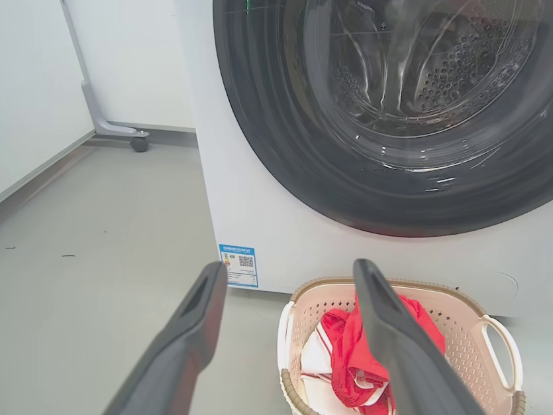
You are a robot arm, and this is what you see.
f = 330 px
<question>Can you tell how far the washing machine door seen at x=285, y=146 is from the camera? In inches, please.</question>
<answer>Approx. 15.2 in.</answer>
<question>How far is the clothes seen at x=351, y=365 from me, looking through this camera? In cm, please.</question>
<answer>Approx. 35.9 cm.</answer>
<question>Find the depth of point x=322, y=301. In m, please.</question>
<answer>Approx. 0.467 m.</answer>
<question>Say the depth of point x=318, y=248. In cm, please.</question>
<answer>Approx. 50.6 cm.</answer>
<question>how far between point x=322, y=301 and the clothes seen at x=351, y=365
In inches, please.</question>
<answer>Approx. 4.6 in.</answer>
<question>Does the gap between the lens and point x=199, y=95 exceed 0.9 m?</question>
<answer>No.</answer>
